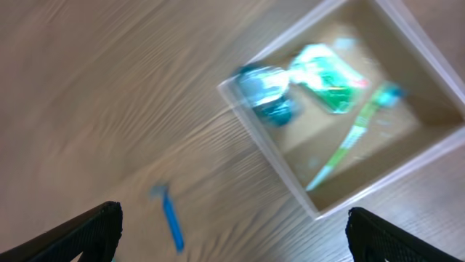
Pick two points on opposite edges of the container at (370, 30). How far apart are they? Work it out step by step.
Actual size ~ 27.3 cm
Edges: (270, 162), (432, 44)
Apparent size = sqrt((432 - 270)**2 + (162 - 44)**2) = 200 px
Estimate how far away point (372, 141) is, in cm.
33.1
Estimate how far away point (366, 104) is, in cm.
33.2
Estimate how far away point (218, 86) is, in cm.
37.6
